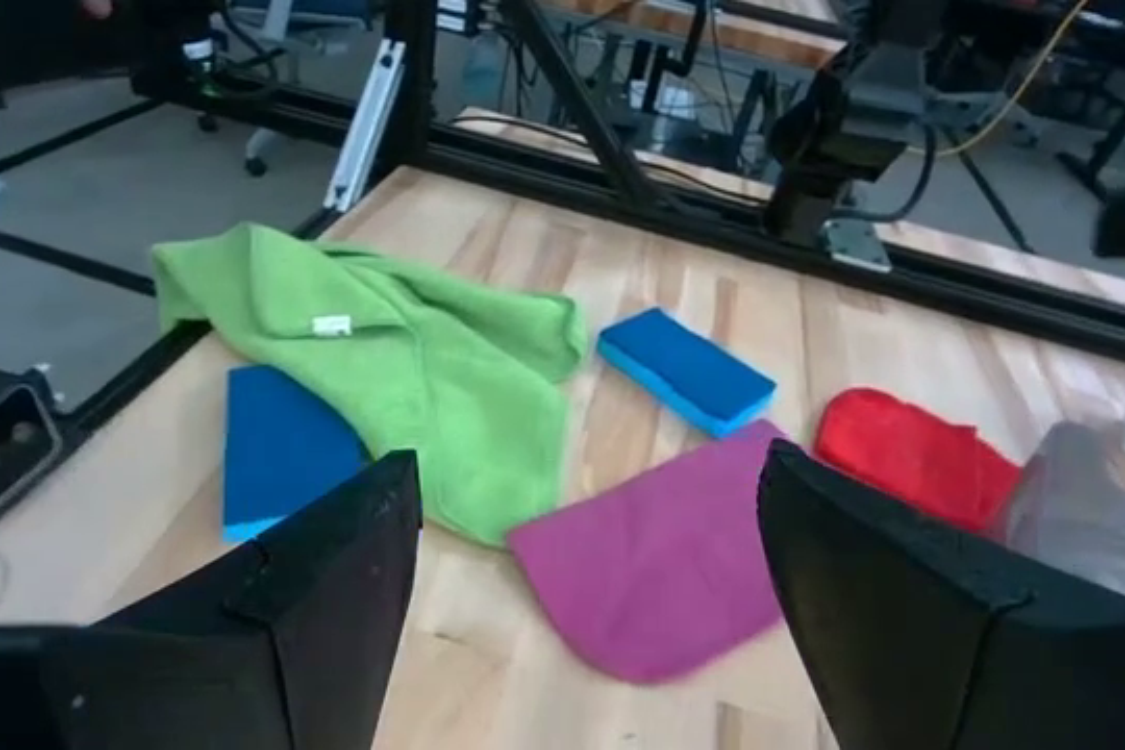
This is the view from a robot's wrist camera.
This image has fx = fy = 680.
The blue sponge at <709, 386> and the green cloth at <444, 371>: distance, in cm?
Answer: About 16.4 centimetres.
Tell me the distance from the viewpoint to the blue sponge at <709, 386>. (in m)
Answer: It's 0.426 metres away.
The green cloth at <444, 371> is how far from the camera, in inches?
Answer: Roughly 15.6 inches.
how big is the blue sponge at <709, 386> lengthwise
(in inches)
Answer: It comes to about 4.2 inches.
